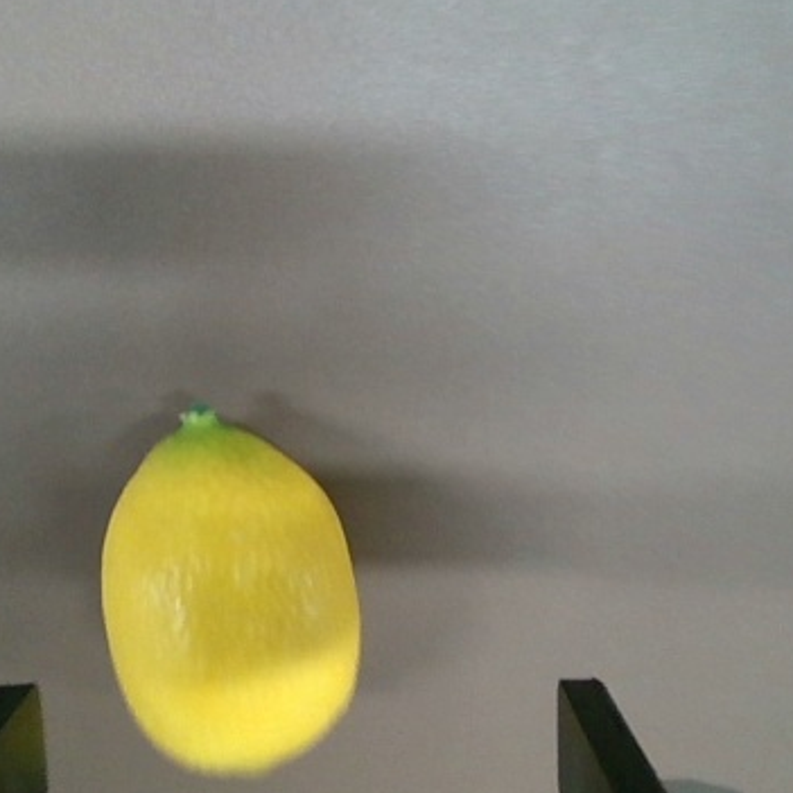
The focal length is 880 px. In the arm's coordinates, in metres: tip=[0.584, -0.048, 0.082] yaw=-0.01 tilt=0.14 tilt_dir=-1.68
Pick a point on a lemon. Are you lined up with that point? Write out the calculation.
Lemon: at (231, 606)
Going straight down, the gripper lands at: (312, 600)
Offset right in the image ≈ -0.018 m
Offset up in the image ≈ 0.002 m
Image right, in the arm's axes = (cos(yaw), sin(yaw)) = (cos(-0.01), sin(-0.01)) = (1.000, -0.010)
Image up, in the arm's axes = (-sin(yaw), cos(yaw)) = (0.010, 1.000)
Move = offset right × image right + offset up × image up = -0.018 × (1.000, -0.010) + 0.002 × (0.010, 1.000) = (-0.018, 0.002) m
New position = tip + move = (0.584, -0.048) + (-0.018, 0.002) = (0.566, -0.046) m
Distance to move = √((-0.018)² + 0.002²) = 0.018 m
Lined up (within 0.02 m)? 0.018 < 0.02, so yes
